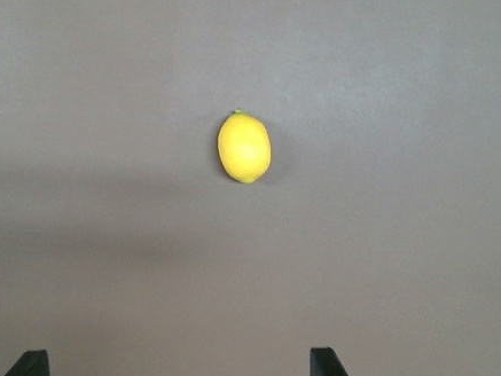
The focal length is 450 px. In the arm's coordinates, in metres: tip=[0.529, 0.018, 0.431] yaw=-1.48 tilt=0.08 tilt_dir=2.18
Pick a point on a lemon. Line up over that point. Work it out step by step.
Lemon: pixel (244, 146)
Where the gripper would land: (220, 188)
Error right in the picture ≈ 0.030 m
Error up in the picture ≈ 0.057 m
Picture right, in the arm's axes = (cos(yaw), sin(yaw)) = (cos(-1.48), sin(-1.48)) = (0.091, -0.996)
Picture up, in the arm's axes = (-sin(yaw), cos(yaw)) = (0.996, 0.091)
Move = error right * picture right + error up * picture up = 0.030 * (0.091, -0.996) + 0.057 * (0.996, 0.091) = (0.060, -0.025) m
New position = tip + move = (0.529, 0.018) + (0.060, -0.025) = (0.589, -0.007) m
Distance to move = sqrt(0.060^2 + (-0.025)^2) = 0.065 m
Already lined up (within 0.02 m)? 0.065 >= 0.02, so no
